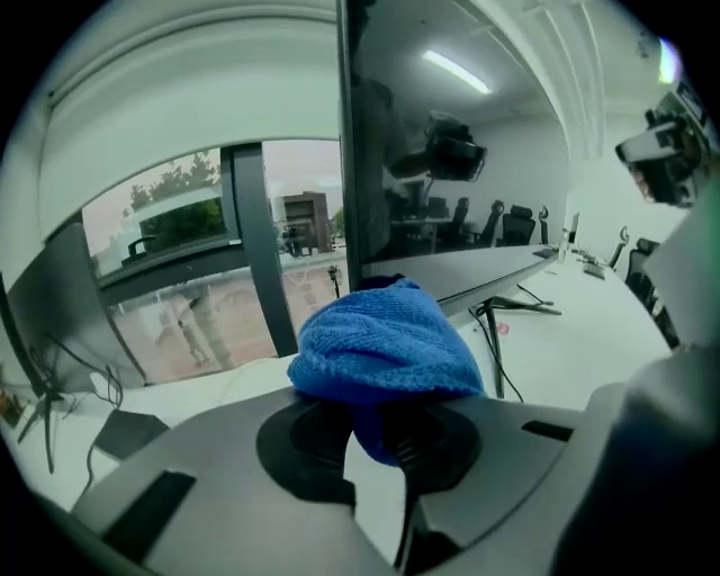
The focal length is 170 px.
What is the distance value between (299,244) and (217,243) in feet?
0.803

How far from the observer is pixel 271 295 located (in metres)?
0.495

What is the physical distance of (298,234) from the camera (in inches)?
19.16

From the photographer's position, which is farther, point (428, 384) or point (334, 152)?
point (334, 152)

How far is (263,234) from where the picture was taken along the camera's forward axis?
428mm

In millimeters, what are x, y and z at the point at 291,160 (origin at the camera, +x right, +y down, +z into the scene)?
(-190, -354, 383)

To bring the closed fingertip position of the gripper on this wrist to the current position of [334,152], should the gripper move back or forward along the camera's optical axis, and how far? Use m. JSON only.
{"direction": "forward", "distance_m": 0.295}

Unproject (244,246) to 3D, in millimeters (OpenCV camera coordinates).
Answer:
(-329, -119, 419)

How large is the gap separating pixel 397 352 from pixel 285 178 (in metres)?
0.522

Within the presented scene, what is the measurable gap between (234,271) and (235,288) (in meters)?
0.056

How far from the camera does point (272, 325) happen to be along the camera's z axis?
52.7 centimetres

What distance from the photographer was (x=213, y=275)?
418 mm

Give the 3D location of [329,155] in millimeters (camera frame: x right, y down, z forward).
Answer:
(-91, -377, 405)

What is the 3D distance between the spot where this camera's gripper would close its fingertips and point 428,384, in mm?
49

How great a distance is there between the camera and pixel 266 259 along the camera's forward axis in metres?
0.454

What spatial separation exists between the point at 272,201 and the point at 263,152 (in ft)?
0.458

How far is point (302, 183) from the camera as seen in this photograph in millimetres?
426

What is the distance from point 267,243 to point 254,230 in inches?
2.02

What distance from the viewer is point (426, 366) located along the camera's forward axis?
7.2 cm

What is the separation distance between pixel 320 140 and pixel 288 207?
20.9cm

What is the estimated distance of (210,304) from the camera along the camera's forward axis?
45.1 centimetres
